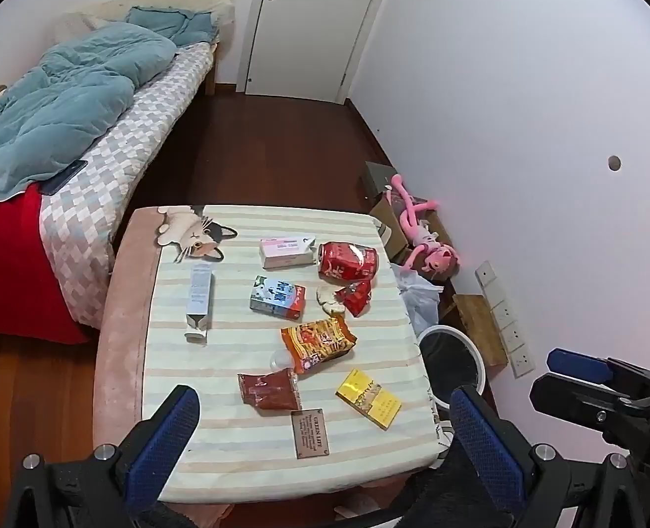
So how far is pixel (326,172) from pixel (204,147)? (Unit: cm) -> 70
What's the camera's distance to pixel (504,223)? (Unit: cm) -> 95
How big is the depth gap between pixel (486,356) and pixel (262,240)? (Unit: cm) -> 30
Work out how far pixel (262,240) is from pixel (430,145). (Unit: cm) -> 117
